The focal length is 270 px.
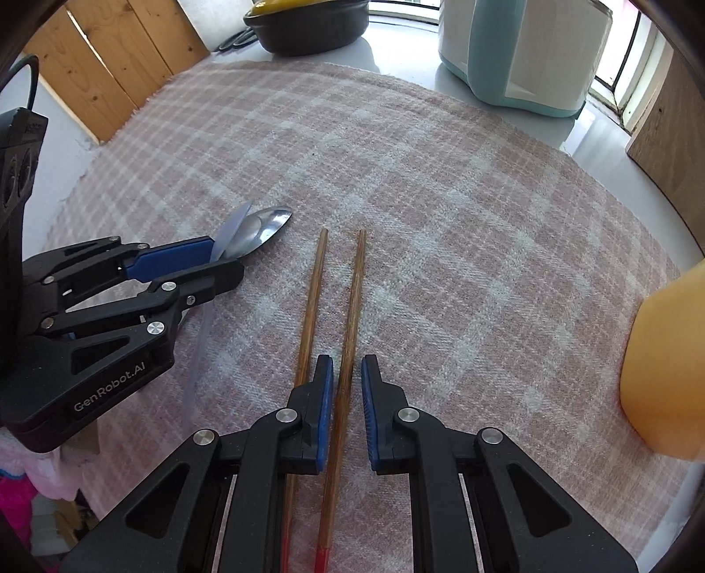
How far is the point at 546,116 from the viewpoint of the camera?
163 mm

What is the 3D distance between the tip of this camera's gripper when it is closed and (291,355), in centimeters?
3.0

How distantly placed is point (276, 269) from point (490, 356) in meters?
0.122

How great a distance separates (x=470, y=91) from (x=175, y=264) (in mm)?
274

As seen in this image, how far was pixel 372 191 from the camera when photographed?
0.154 meters

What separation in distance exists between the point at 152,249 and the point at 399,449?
0.495 feet

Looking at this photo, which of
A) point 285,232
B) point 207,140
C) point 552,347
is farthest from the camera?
point 207,140

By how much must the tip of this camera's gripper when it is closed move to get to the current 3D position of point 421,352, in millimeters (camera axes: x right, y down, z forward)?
(34, -8, -5)

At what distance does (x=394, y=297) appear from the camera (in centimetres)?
13.4

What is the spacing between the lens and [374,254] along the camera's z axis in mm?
142

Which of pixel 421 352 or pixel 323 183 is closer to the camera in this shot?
pixel 421 352

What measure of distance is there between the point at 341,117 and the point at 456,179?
10.2cm

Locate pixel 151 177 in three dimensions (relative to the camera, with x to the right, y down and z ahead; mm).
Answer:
(-194, -115, 199)

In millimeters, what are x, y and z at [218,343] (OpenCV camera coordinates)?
(-73, 28, 139)

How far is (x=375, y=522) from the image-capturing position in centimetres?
10.0

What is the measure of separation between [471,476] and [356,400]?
6.8 cm

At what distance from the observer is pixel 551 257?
127mm

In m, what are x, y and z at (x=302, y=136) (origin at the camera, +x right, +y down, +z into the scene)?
(-0.034, -0.118, 0.177)

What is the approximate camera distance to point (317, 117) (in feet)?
0.601

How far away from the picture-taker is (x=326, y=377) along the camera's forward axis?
102 mm

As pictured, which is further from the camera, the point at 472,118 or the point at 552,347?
the point at 472,118

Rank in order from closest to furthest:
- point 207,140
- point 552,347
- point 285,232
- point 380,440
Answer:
1. point 380,440
2. point 552,347
3. point 285,232
4. point 207,140

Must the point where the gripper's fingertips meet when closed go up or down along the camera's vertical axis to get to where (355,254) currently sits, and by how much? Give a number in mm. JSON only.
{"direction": "up", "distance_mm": 57}

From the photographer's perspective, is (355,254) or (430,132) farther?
(430,132)

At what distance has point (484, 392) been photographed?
114 mm

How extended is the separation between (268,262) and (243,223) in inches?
1.08

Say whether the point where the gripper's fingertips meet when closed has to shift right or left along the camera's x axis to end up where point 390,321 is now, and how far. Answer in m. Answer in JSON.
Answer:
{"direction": "right", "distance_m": 0.020}
